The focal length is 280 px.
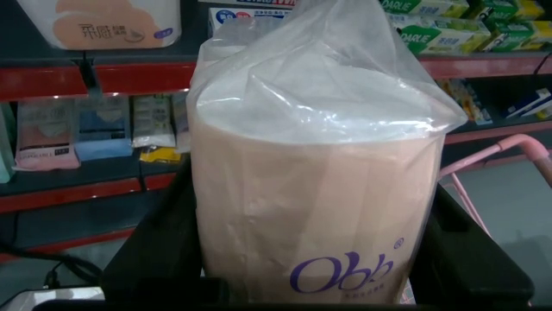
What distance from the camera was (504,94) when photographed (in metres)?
1.136

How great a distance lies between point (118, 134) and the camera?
2.266 feet

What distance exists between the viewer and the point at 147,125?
2.359 feet

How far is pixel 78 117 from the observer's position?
67.8 centimetres

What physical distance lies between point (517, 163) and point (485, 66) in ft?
5.147

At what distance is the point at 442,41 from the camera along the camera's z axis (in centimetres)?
48.3

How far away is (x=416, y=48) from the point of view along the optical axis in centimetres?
47.6

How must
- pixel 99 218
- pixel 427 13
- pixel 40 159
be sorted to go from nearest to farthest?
1. pixel 427 13
2. pixel 40 159
3. pixel 99 218

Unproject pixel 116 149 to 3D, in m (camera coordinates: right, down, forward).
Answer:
(-0.380, -0.018, 0.690)

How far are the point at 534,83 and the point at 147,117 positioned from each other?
135.4cm

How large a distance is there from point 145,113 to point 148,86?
40.0 centimetres

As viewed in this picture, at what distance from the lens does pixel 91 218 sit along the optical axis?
1.007m

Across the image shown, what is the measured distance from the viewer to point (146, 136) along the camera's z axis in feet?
2.318

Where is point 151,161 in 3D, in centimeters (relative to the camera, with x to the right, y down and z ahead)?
(-31.2, 1.2, 72.8)

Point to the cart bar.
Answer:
[509, 145]

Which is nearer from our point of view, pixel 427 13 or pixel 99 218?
pixel 427 13

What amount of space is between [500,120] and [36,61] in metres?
1.387

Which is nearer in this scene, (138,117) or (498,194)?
(138,117)
